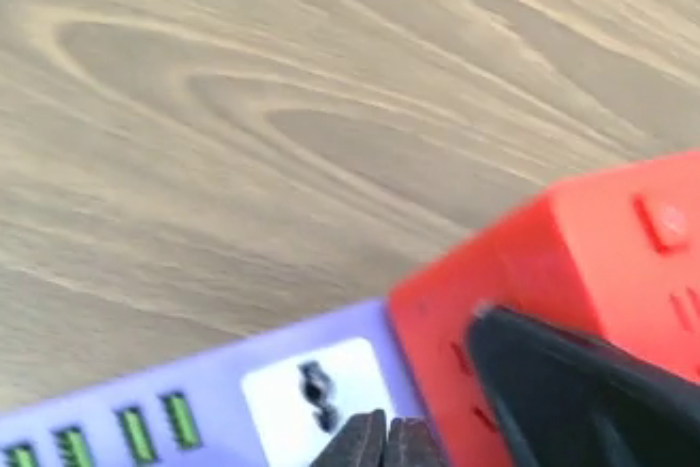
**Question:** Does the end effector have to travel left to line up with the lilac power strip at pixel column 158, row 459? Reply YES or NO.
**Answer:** YES

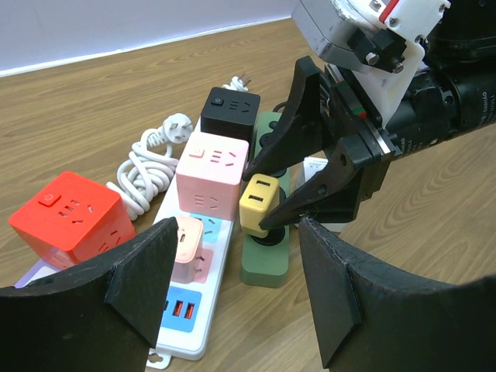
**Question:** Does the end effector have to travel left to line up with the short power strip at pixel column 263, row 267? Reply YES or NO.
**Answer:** NO

